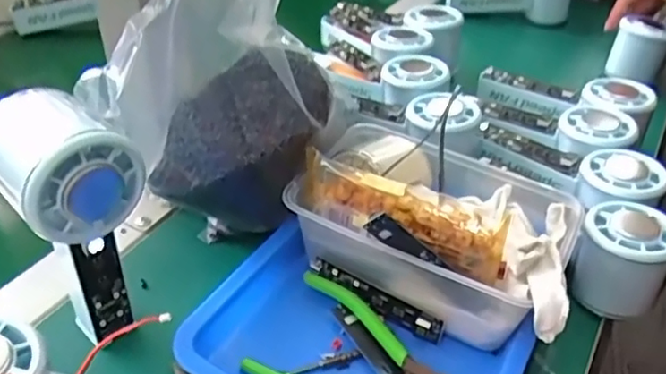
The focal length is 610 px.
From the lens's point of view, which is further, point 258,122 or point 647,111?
point 647,111

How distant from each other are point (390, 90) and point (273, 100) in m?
0.171

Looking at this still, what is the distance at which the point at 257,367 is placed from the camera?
34.2 cm

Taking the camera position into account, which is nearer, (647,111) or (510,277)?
(510,277)

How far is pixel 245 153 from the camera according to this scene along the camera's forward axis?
14.11 inches

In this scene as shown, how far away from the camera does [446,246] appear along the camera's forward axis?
13.54 inches

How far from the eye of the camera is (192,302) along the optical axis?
401 mm

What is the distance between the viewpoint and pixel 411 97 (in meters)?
0.509

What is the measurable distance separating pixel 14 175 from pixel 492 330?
26.5cm

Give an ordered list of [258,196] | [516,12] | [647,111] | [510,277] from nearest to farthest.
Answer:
1. [510,277]
2. [258,196]
3. [647,111]
4. [516,12]

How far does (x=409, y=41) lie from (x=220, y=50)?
0.738ft

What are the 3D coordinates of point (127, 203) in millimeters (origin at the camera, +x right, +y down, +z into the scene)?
(-102, 8, 306)

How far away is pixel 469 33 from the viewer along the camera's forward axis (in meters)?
0.726

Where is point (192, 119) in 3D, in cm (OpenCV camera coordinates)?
(-8.6, -4.1, 37.8)

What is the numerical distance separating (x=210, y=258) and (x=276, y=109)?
0.398ft

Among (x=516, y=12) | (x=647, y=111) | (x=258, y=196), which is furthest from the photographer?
(x=516, y=12)

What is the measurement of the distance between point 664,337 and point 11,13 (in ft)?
2.398

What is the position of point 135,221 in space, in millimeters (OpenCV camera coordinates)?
(-142, 25, 442)

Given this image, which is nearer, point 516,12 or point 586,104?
point 586,104

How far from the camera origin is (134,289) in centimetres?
39.8

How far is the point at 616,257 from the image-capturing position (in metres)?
0.370

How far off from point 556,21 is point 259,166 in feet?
1.772

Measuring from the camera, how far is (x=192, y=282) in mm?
410
